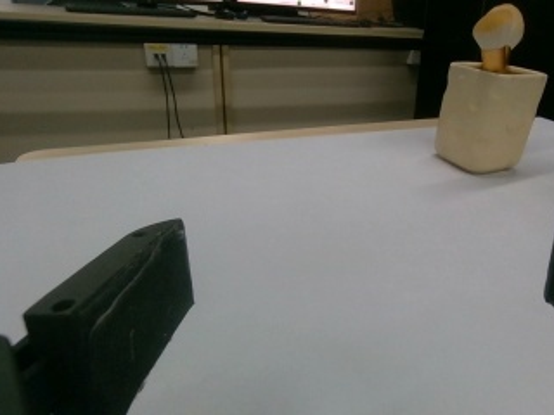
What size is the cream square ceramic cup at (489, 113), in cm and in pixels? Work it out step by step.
Real size ≈ 10.4 cm
Endpoints: (478, 171), (498, 73)
Size in pixels = √((498 - 478)² + (171 - 73)²) = 100 px
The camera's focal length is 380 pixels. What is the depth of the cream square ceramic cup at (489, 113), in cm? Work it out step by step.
Distance from the camera = focal length × real size / size in pixels = 380 × 10.4 / 100 = 39.5 cm
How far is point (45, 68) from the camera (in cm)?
118.0
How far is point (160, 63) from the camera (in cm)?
130.6
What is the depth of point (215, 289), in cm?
23.0
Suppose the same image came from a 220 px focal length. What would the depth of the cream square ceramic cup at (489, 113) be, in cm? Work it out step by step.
Distance from the camera = focal length × real size / size in pixels = 220 × 10.4 / 100 = 22.9 cm
